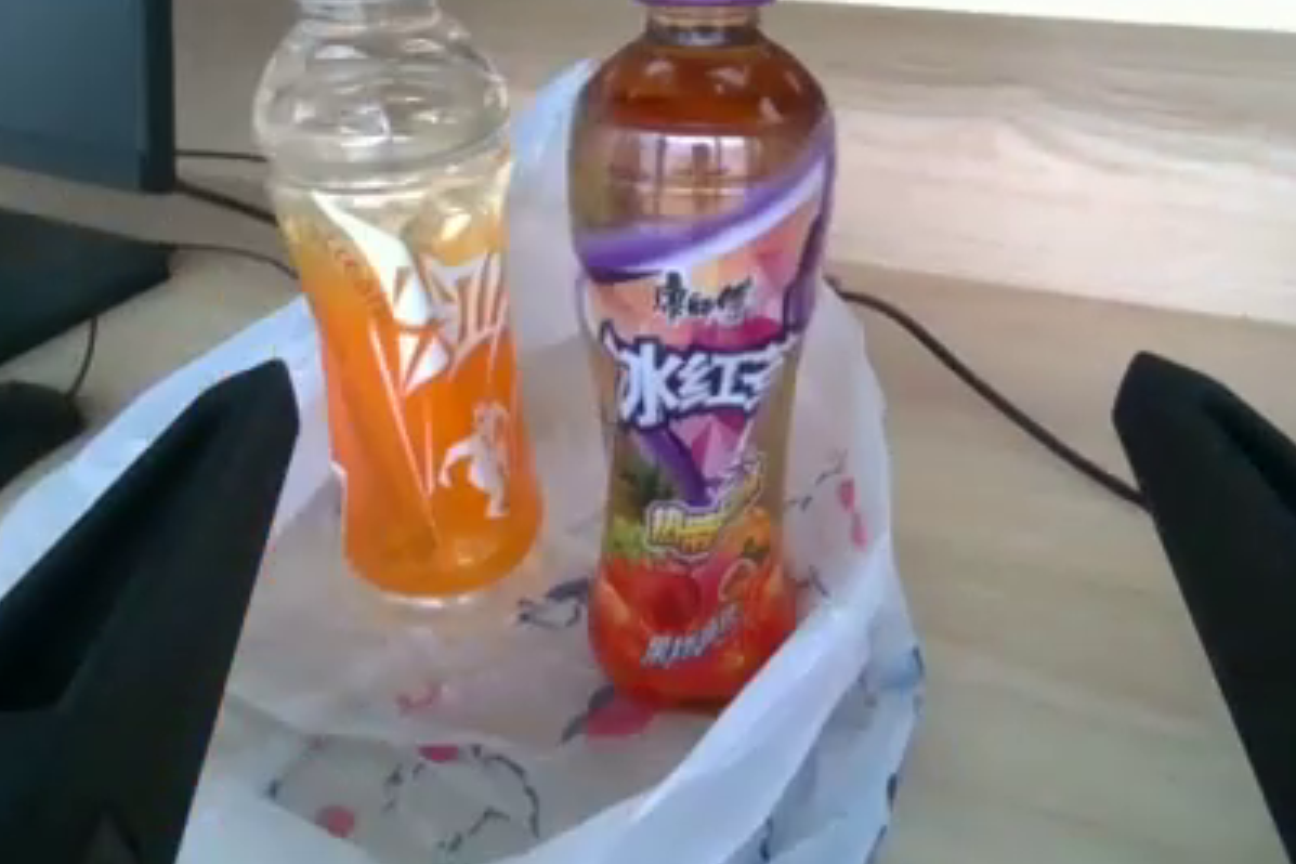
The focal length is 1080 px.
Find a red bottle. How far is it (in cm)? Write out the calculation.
Location: (699, 339)
Edges: (583, 306), (813, 306)
Span in pixels = 813 - 583 = 230 px
True span ≈ 5.5 cm
Depth = focal length * true span / span in pixels = 1080 * 5.5 / 230 = 25.8 cm
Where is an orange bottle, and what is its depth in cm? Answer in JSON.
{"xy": [397, 306], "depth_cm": 28.6}
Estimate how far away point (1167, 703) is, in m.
0.324
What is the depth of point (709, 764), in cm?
23.0
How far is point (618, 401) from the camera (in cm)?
26.7
